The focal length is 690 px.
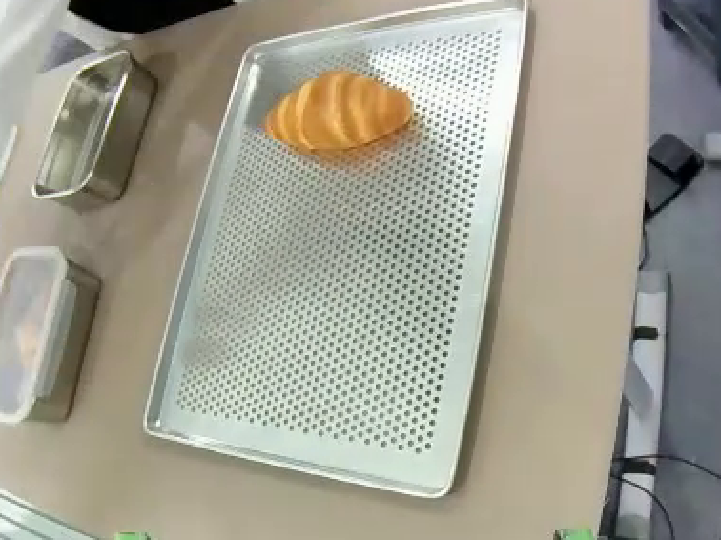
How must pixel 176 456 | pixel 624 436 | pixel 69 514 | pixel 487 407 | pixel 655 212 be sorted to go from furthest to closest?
pixel 655 212
pixel 624 436
pixel 69 514
pixel 176 456
pixel 487 407

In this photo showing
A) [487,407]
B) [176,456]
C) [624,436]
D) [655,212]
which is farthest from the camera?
[655,212]

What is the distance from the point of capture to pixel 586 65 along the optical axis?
1.657 ft

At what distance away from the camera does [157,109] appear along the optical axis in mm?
776

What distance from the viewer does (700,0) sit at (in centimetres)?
143.6

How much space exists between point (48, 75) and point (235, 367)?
0.675 metres

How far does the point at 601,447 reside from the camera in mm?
405

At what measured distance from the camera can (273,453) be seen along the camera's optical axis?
0.526m

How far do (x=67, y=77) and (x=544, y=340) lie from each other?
2.655 feet

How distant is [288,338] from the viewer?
21.94 inches

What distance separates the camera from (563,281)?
0.458 metres

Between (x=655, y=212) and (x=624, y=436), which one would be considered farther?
(x=655, y=212)

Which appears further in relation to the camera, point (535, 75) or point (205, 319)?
point (205, 319)

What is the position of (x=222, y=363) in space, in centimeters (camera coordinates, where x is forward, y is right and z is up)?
(58.6, -11.9, -7.9)

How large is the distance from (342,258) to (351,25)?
237 mm

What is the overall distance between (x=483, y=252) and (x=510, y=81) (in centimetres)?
14.8

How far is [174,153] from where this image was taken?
0.726 m

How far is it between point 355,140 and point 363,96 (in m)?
0.038

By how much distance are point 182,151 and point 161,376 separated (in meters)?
0.248

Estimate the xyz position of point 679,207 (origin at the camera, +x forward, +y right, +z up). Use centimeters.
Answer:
(131.6, 65.0, 14.1)

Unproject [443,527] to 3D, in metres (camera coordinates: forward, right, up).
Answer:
(0.439, 0.056, -0.171)

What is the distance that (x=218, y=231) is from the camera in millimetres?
644
